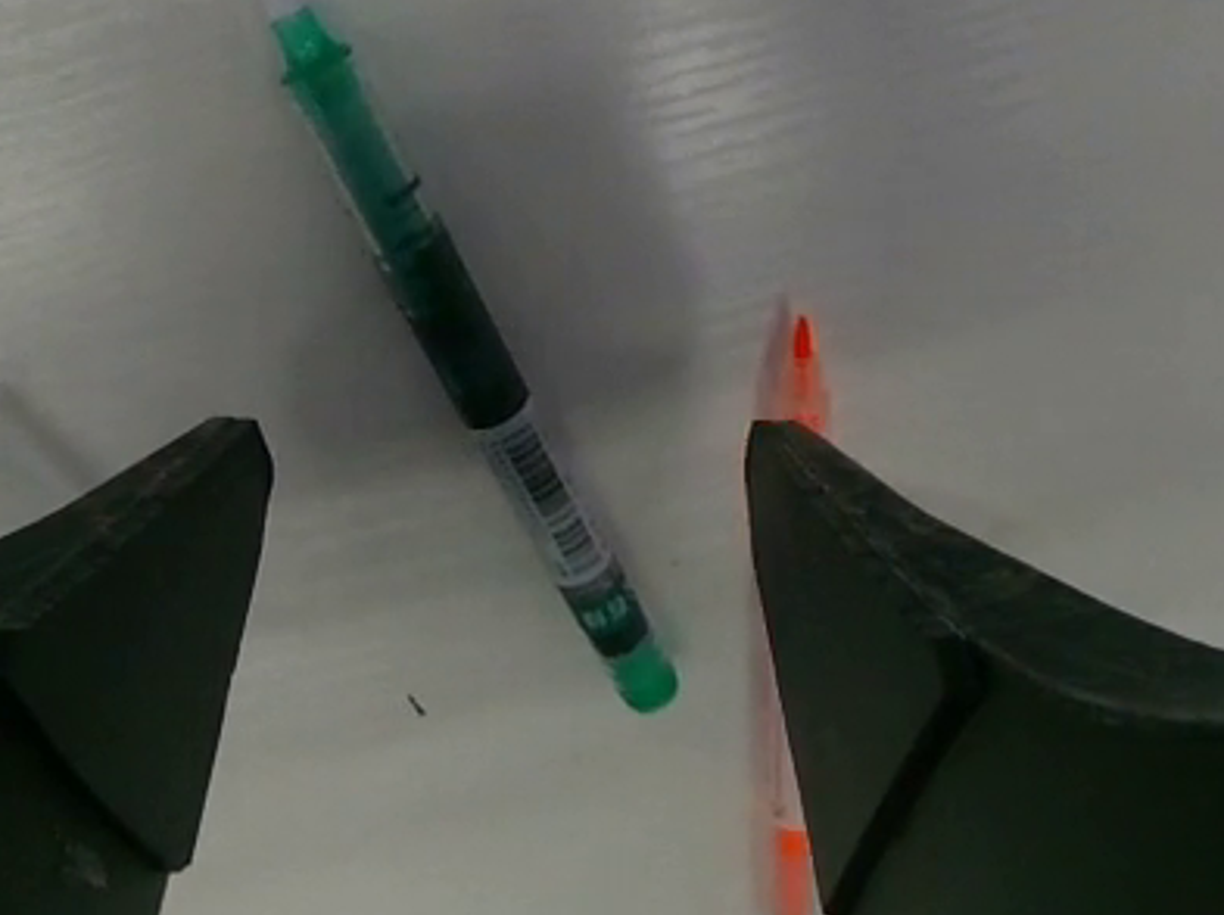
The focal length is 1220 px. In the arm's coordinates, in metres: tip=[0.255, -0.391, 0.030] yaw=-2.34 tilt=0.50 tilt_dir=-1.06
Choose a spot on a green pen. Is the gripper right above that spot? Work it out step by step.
Green pen: pixel (456, 331)
Spot straight below the gripper: (488, 398)
Gap right in the image ≈ -0.004 m
Gap up in the image ≈ 0.010 m
Image right, in the arm's axes = (cos(yaw), sin(yaw)) = (cos(-2.34), sin(-2.34)) = (-0.696, -0.718)
Image up, in the arm's axes = (-sin(yaw), cos(yaw)) = (0.718, -0.696)
Move = gap right · image right + gap up · image up = -0.004 · (-0.696, -0.718) + 0.010 · (0.718, -0.696) = (0.010, -0.004) m
Target = tip + move = (0.255, -0.391) + (0.010, -0.004) = (0.265, -0.395) m
Length of the move = √(0.010² + (-0.004)²) = 0.011 m
Lined up (within 0.02 m)? 0.011 < 0.02, so yes
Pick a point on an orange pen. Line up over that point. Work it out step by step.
Orange pen: pixel (789, 381)
Spot straight below the gripper: (488, 398)
Gap right in the image ≈ 0.042 m
Gap up in the image ≈ -0.004 m
Image right, in the arm's axes = (cos(yaw), sin(yaw)) = (cos(-2.34), sin(-2.34)) = (-0.696, -0.718)
Image up, in the arm's axes = (-sin(yaw), cos(yaw)) = (0.718, -0.696)
Move = gap right · image right + gap up · image up = 0.042 · (-0.696, -0.718) + (-0.004) · (0.718, -0.696) = (-0.032, -0.027) m
Target = tip + move = (0.255, -0.391) + (-0.032, -0.027) = (0.223, -0.418) m
Length of the move = √((-0.032)² + (-0.027)²) = 0.042 m
Already lined up (within 0.02 m)? 0.042 ≥ 0.02, so no
